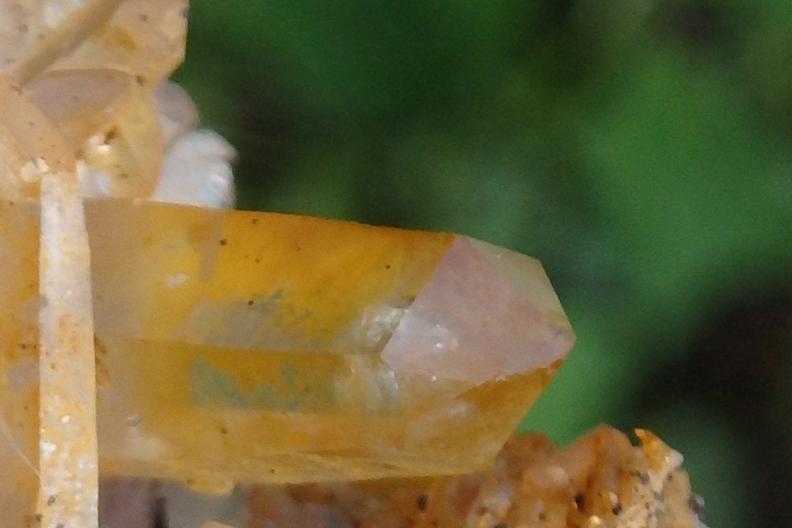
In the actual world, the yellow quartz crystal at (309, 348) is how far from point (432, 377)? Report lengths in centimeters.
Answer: 0.5 cm
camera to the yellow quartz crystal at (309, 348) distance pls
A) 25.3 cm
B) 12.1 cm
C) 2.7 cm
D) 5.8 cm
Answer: B
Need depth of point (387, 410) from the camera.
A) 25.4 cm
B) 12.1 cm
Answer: B
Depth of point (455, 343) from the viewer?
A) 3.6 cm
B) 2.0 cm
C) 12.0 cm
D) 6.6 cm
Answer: C
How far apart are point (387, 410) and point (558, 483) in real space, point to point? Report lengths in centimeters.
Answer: 1.3 cm
